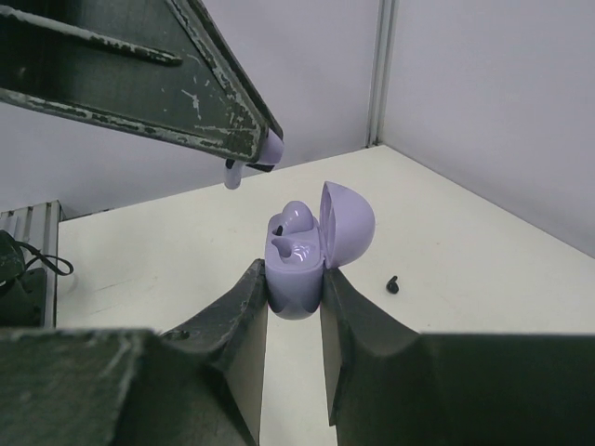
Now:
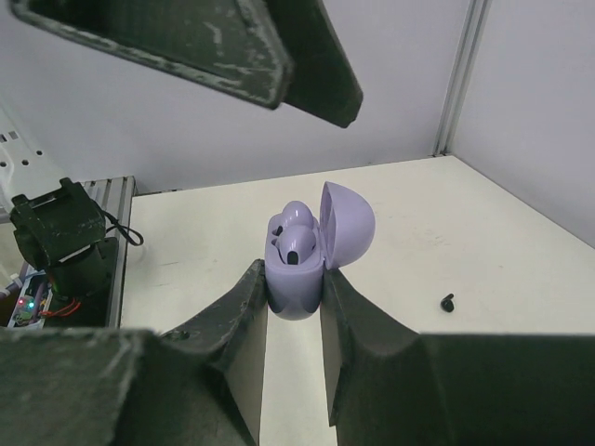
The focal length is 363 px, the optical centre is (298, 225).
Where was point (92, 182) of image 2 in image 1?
[10, 212]
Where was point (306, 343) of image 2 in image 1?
hidden
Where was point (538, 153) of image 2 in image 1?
[460, 135]
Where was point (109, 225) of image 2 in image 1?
[29, 258]
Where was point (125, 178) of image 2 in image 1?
[48, 204]
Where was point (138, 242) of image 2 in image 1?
[68, 271]
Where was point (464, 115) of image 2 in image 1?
[390, 106]
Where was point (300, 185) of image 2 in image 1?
[239, 190]
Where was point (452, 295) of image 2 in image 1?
[396, 277]
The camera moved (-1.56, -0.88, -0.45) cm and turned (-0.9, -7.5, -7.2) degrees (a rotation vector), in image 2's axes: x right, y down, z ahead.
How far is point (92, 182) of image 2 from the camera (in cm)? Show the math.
Match in image 1: (10, 212)
Lens distortion: small
Without the rotation = (10, 212) rotated by (0.9, 7.5, 7.2) degrees = (84, 178)
Parallax in x = 84 − 92 = -8 px, too small to triangulate
Depth by eye ≈ 71.3 cm
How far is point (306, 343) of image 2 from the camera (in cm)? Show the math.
Match in image 1: hidden, so can't triangulate
Depth by eye ≈ 41.5 cm
